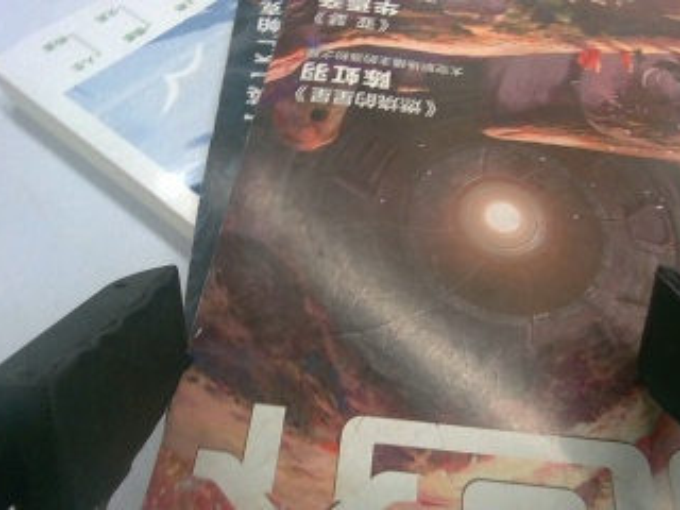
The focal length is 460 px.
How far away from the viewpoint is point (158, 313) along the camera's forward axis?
0.257ft

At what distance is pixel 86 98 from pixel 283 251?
0.097 metres

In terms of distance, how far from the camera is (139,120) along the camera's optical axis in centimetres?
14.5

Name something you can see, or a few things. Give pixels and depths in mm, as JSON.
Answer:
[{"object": "white book", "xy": [124, 96], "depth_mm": 149}]

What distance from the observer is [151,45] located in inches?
6.31

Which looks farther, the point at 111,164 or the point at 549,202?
the point at 111,164

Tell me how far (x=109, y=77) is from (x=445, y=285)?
0.130 m

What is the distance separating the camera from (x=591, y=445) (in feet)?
0.256

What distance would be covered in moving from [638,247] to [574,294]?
1.9 centimetres

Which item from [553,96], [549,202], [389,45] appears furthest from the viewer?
[389,45]

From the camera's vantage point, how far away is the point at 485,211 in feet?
0.323

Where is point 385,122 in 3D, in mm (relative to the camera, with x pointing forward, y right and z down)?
(114, 12, -33)

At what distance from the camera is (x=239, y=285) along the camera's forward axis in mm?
95

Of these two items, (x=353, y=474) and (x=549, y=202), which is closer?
(x=353, y=474)

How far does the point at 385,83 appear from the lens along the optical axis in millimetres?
132

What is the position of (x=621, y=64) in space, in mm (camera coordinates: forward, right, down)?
(136, 87, -59)

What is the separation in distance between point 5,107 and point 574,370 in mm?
196

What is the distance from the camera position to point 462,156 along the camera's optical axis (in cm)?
10.6
